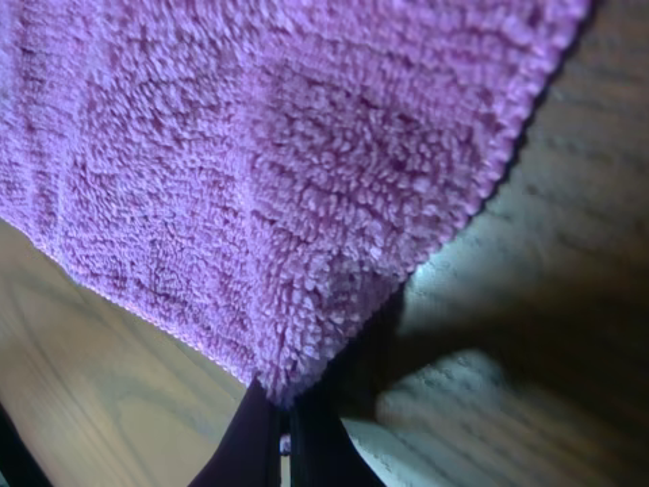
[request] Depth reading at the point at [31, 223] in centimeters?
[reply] It's 14.4 cm away.
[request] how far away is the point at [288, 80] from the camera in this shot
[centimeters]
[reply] 7.5 cm, roughly.
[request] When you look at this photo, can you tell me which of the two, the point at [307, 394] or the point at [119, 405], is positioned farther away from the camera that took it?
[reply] That's the point at [119, 405].
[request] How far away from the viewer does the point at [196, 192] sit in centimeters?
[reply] It's 9.6 cm away.
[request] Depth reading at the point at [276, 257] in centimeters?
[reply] 8.3 cm, roughly.
